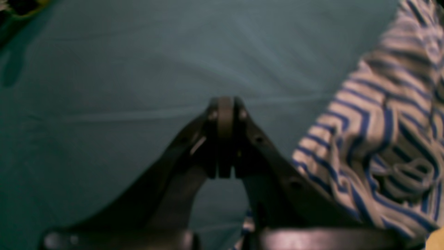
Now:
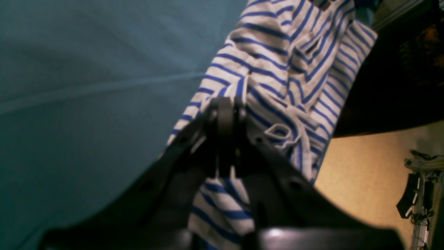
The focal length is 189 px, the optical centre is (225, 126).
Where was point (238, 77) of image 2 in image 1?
[373, 104]
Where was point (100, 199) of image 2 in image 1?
[233, 191]
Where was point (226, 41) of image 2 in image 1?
[359, 64]
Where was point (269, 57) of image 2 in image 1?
[413, 85]
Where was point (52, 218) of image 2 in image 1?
[201, 196]
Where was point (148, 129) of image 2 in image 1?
[275, 141]
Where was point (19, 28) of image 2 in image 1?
[195, 53]
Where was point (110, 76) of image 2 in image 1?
[251, 93]
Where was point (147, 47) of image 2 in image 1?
[282, 69]
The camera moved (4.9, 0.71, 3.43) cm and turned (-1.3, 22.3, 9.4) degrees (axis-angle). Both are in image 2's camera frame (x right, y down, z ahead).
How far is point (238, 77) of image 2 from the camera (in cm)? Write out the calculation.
Match in image 1: (373, 104)
Lens distortion: small
Corrected for the turn = (373, 104) rotated by (1.3, -22.3, -9.4) degrees = (274, 90)
Shift in x = 274 - 238 = 36 px
Pixels from centre = 274 - 225 = 49 px
Depth = (focal length * move right - pixels from centre * move ahead) / shift = (189 * 4.9 - 49 * 3.43) / 36 = (926.1 - 168.07) / 36 = 758.03 / 36 = 21.1 cm
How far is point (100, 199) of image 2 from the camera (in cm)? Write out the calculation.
Match in image 1: (233, 191)
Lens distortion: small
Corrected for the turn = (233, 191) rotated by (1.3, -22.3, -9.4) degrees = (168, 193)
Shift in x = 168 - 100 = 68 px
Pixels from centre = 168 - 225 = -57 px
Depth = (focal length * move right - pixels from centre * move ahead) / shift = (189 * 4.9 - (-57) * 3.43) / 68 = (926.1 - (-195.51)) / 68 = 1121.61 / 68 = 16.5 cm
